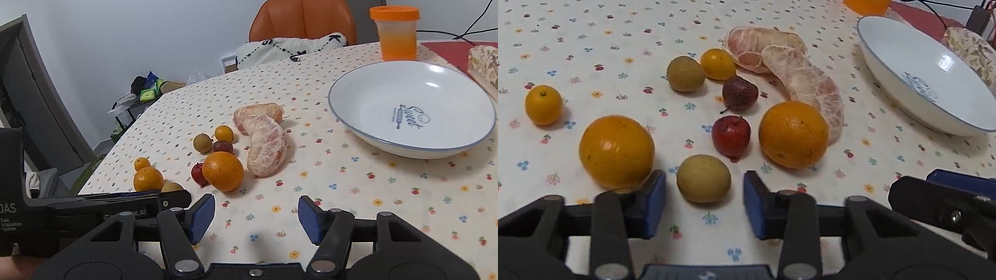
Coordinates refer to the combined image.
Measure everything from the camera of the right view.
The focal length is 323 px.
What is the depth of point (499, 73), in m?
0.211
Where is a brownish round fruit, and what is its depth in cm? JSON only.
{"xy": [703, 179], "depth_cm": 15.5}
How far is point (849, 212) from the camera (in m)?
0.089
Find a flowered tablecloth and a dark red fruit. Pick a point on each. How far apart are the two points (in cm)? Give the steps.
Flowered tablecloth: at (537, 21), depth ≈ 27.5 cm
Dark red fruit: at (740, 94), depth ≈ 21.7 cm
Gap in the image plane ≈ 20.1 cm
Depth gap = 27.5 - 21.7 = 5.8 cm
Total distance = √(gap in the image plane² + depth gap²) = √(20.1² + 5.8²) = 20.9 cm
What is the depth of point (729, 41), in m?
0.260
